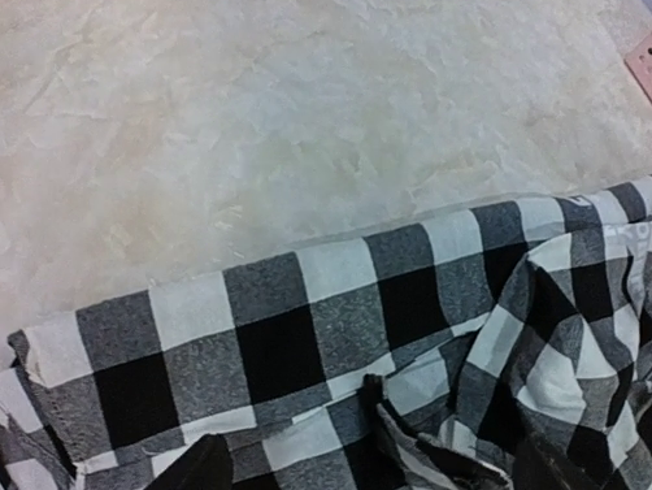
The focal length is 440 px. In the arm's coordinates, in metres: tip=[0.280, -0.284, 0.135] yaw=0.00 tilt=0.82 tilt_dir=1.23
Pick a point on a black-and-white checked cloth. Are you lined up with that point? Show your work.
Black-and-white checked cloth: at (560, 319)
Spot straight below the gripper: (288, 417)
Error right in the image ≈ 0.132 m
Error up in the image ≈ 0.047 m
Image right, in the arm's axes = (cos(yaw), sin(yaw)) = (cos(0.00), sin(0.00)) = (1.000, 0.000)
Image up, in the arm's axes = (-sin(yaw), cos(yaw)) = (0.000, 1.000)
Move = error right × image right + error up × image up = 0.132 × (1.000, 0.000) + 0.047 × (0.000, 1.000) = (0.132, 0.047) m
Goal = tip + move = (0.280, -0.284) + (0.132, 0.047) = (0.412, -0.237) m
Distance to move = √(0.132² + 0.047²) = 0.140 m
Lined up (within 0.02 m)? 0.140 ≥ 0.02, so no
